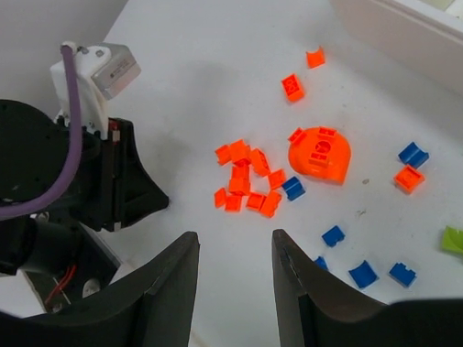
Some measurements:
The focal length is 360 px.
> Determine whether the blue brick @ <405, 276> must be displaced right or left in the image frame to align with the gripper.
left
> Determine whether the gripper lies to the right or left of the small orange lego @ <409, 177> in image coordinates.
left
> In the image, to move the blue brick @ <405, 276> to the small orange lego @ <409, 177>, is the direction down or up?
up
